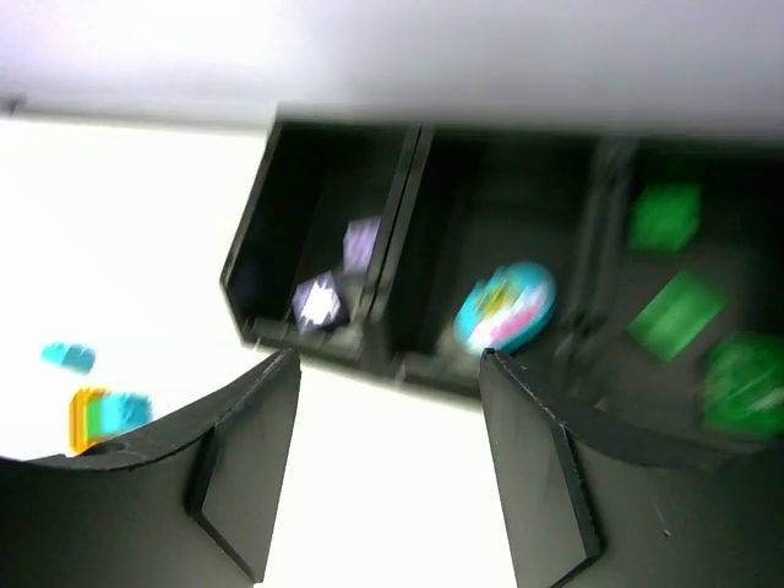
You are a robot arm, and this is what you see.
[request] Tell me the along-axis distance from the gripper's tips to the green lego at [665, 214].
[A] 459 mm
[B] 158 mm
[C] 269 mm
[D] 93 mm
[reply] [B] 158 mm
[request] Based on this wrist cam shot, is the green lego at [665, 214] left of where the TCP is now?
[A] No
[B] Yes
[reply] [A] No
